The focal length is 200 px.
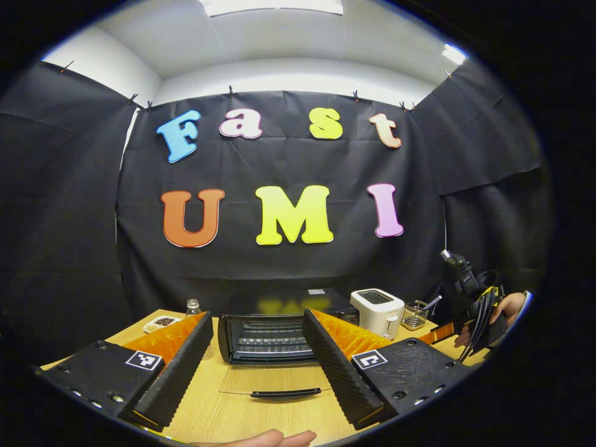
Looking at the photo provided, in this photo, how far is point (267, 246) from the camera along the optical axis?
795mm

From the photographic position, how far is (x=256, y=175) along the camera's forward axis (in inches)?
33.57

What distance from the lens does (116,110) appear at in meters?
0.526

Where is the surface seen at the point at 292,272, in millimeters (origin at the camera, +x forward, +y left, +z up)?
(783, 19, -223)

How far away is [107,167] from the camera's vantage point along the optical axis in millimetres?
562

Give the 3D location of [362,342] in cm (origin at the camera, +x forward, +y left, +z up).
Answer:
(8.9, -4.0, -7.4)

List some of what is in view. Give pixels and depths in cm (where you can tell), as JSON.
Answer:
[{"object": "small snack plate", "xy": [162, 323]}, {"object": "black electric oven", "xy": [269, 335], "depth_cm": 48.1}, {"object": "water bottle", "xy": [192, 307]}]

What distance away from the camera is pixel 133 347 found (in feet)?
0.181

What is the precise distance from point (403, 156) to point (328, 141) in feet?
1.375

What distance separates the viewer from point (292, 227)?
82.3 centimetres

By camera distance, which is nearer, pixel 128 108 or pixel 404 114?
pixel 128 108

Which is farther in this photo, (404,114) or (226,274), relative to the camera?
(404,114)

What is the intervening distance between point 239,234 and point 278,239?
6.32 inches

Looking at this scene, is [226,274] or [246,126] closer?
[226,274]

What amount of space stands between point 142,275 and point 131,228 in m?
0.269

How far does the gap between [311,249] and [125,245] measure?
87.2 centimetres

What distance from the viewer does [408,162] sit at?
2.982ft

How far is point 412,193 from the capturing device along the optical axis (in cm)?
91.0
